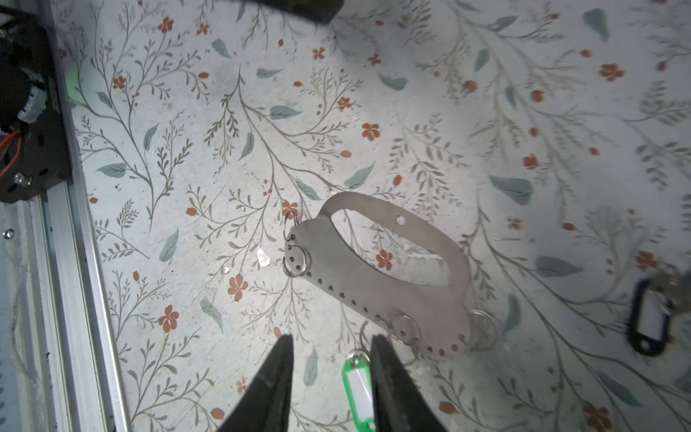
1. For the fingers to point straight at the green tag at <356, 368>, how much horizontal and vertical travel is needed in centimeters?
Right 1.9 cm, down 9.2 cm.
2. What's the distance to the green tag at <356, 368> from the camera position in centimeters?
18.0 cm.
